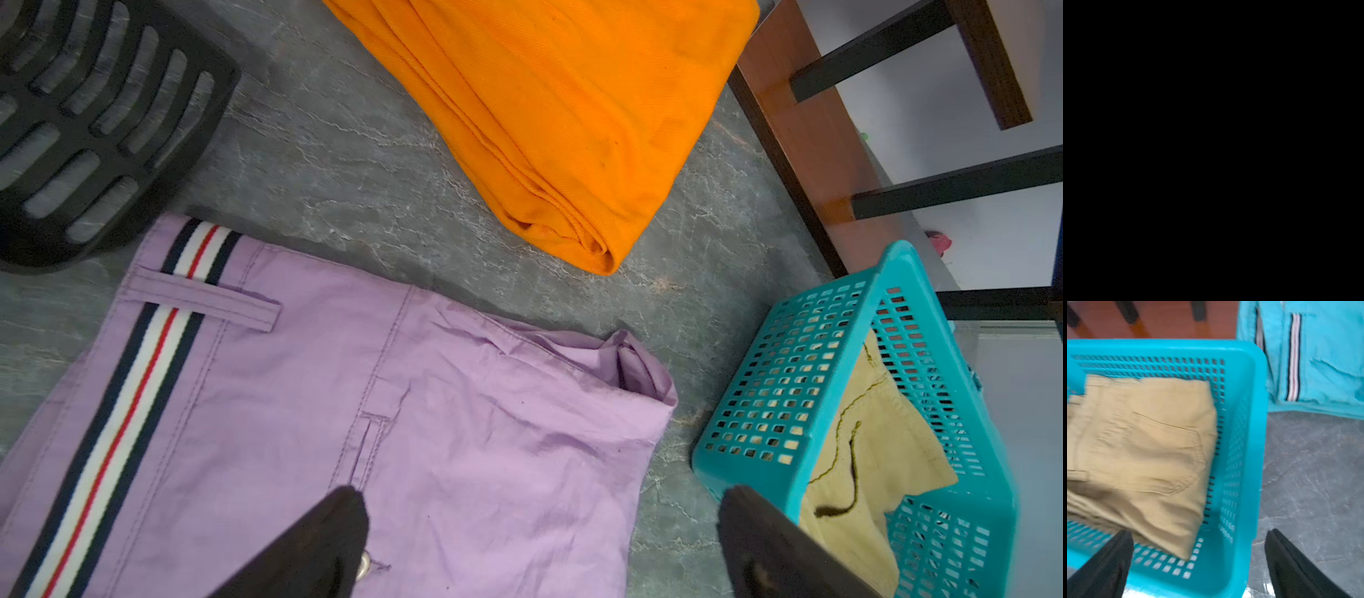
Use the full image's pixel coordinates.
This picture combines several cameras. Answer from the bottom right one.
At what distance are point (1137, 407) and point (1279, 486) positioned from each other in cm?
24.4

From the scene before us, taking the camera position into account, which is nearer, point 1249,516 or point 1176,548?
point 1249,516

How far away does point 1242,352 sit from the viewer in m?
0.194

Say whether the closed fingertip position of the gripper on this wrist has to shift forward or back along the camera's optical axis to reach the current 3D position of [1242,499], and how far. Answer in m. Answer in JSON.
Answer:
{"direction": "forward", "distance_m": 0.060}

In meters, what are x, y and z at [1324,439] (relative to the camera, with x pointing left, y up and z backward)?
(-0.166, 0.014, -0.281)

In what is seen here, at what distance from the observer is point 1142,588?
0.141m

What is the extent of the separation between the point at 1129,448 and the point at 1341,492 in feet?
1.016

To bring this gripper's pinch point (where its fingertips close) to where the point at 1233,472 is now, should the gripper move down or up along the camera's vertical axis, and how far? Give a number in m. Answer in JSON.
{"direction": "up", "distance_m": 0.024}

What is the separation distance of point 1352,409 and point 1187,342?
25.2cm

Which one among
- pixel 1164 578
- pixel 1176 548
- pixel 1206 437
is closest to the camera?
pixel 1164 578

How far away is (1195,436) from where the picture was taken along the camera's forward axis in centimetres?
23.5

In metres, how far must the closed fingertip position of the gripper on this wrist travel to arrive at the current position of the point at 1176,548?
0.105

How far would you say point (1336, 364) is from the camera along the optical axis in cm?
27.9

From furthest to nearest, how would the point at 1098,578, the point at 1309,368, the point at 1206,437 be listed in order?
1. the point at 1309,368
2. the point at 1206,437
3. the point at 1098,578

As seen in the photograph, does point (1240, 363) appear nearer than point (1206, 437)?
Yes

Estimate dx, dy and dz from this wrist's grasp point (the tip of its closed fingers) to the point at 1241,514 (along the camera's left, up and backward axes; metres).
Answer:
(-0.033, -0.004, -0.057)

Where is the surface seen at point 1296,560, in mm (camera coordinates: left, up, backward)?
(-34, -44, -76)

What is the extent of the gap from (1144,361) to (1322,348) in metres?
0.276

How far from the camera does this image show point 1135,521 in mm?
192

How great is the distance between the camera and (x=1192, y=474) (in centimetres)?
22.3

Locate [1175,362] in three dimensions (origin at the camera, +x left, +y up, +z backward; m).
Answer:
(0.055, 0.109, -0.217)

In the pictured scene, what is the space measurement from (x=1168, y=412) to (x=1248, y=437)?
13.1 centimetres

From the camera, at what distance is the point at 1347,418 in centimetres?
28.8

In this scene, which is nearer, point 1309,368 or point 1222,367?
point 1222,367

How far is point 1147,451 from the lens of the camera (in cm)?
22.9

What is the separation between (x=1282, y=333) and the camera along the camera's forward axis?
296 mm

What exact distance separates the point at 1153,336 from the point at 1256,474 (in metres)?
0.349
